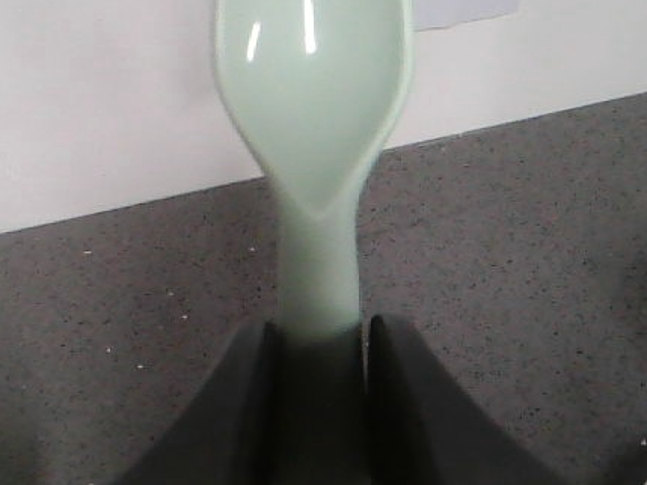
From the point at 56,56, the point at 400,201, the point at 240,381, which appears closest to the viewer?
the point at 240,381

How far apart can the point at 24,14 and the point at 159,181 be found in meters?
0.168

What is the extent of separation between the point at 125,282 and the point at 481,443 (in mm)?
465

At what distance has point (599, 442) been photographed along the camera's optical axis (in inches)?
17.62

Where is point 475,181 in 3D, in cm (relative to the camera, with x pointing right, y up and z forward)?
(11.8, 4.7, 57.1)

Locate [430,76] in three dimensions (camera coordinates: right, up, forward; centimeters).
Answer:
(8.0, 12.4, 54.5)

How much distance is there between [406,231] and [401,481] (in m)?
0.460

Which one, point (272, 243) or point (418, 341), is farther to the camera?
point (272, 243)

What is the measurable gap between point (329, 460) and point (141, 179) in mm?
463

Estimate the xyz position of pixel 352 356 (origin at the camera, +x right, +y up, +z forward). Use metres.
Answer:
(0.004, -0.017, 0.115)

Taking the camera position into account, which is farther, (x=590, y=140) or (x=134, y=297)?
(x=590, y=140)

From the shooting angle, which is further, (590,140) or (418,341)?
(590,140)

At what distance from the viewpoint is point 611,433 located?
451mm

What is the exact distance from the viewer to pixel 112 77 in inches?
18.33

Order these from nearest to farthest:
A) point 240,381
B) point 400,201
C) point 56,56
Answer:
point 240,381 → point 56,56 → point 400,201

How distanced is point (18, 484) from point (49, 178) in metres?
0.200

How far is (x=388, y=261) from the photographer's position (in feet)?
1.734

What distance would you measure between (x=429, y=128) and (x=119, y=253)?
10.13 inches

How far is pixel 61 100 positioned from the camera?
0.469m

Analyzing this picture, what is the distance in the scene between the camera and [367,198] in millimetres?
564

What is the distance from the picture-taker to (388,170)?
0.581m

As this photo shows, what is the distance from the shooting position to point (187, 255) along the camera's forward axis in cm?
53.4

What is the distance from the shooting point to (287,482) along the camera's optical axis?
0.108 metres
